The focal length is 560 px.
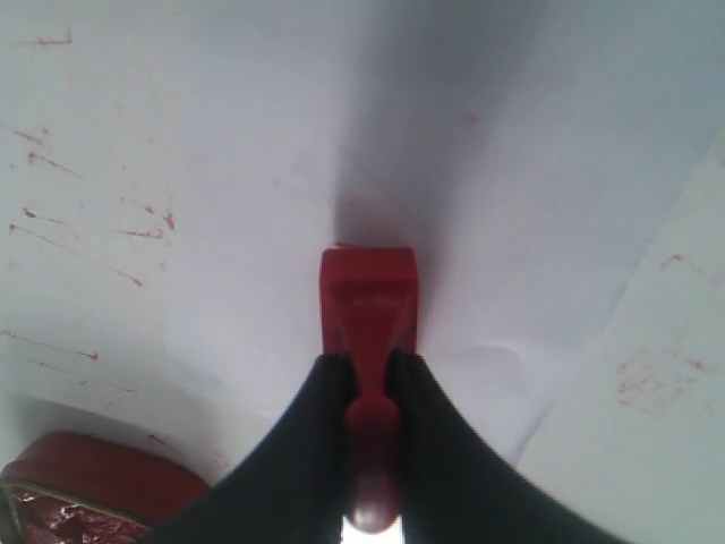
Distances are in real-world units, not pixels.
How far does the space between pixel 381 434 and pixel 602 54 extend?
7.8 centimetres

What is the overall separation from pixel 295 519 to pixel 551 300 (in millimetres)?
85

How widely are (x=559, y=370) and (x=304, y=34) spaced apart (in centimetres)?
9.8

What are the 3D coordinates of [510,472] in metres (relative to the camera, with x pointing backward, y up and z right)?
(-0.075, -0.030, 0.020)

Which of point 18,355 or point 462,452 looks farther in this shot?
point 18,355

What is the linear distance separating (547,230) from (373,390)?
0.052 metres

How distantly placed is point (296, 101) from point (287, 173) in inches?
0.68

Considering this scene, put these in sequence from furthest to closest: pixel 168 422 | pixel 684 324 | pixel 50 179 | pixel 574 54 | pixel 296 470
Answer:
pixel 168 422, pixel 50 179, pixel 684 324, pixel 574 54, pixel 296 470

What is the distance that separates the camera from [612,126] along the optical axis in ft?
0.352

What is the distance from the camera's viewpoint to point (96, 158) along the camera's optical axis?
0.139m

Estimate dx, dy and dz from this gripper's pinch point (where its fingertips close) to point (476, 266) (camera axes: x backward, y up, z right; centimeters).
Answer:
(-1.0, 2.7, 2.5)

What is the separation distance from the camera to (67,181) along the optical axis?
14.5 centimetres

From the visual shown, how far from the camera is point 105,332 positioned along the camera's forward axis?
0.171m

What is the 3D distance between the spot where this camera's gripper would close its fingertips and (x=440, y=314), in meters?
0.030

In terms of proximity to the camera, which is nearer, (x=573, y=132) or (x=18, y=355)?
(x=573, y=132)

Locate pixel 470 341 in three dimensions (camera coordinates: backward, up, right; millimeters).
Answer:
(-140, -24, 28)

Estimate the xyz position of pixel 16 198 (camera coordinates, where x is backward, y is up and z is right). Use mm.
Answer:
(-152, 13, -93)

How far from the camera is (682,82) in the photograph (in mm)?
101

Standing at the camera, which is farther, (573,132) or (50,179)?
(50,179)

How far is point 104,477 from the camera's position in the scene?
0.618ft

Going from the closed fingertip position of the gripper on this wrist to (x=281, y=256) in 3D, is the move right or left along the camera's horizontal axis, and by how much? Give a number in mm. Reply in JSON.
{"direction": "left", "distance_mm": 22}

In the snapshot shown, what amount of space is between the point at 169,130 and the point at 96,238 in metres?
0.043

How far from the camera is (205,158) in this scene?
0.131 metres

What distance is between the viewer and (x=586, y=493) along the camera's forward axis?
15.8 centimetres

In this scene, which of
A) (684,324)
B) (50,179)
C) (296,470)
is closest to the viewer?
(296,470)

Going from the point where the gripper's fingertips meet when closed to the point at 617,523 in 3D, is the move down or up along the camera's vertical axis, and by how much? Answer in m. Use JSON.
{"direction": "down", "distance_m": 0.047}

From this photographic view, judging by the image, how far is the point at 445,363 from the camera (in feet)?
0.478
